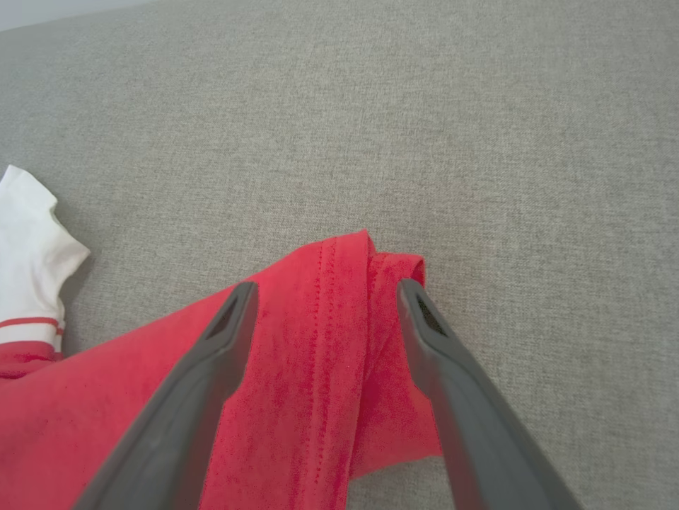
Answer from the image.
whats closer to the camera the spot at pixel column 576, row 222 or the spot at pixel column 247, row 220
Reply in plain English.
Closer: the spot at pixel column 576, row 222

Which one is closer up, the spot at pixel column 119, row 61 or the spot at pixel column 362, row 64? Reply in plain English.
the spot at pixel column 362, row 64

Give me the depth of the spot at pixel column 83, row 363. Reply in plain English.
Estimated at 13.4 centimetres.

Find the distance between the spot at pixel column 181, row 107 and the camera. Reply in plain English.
22.8 centimetres or so.

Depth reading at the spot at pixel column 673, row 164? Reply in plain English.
The depth is 15.0 centimetres.

